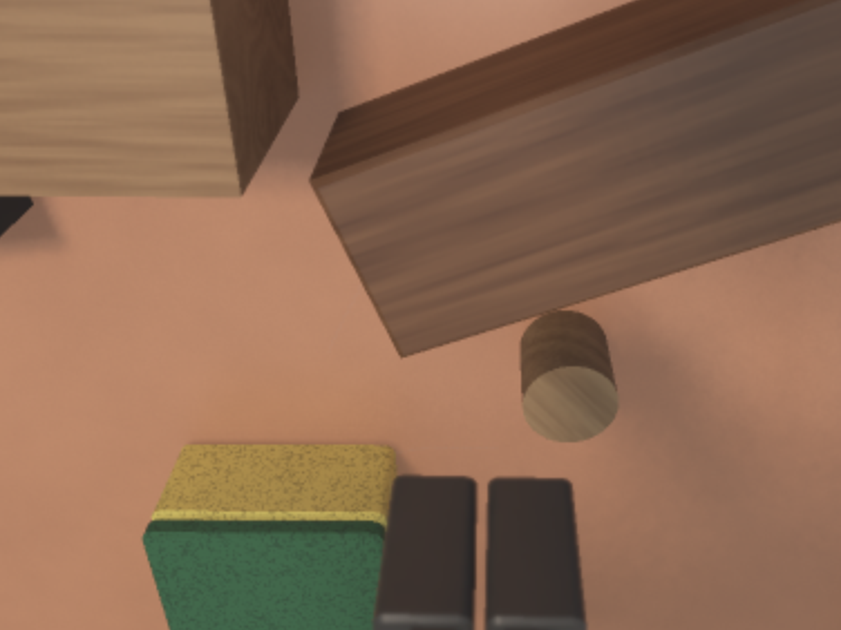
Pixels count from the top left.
Q1. Along the direction of approach, how far does the cylinder @ (x=567, y=378) lie ahead of the tips? Report lengths in mm.
A1. 80 mm

Q2. If we only count the gripper's forward direction, how far is the block @ (x=620, y=148) from the fingertips? Report lengths in mm.
A2. 66 mm

Q3. Can you tell me the distance from the gripper's fingers to the sponge @ (x=276, y=590)? Report lengths in mm.
A3. 126 mm

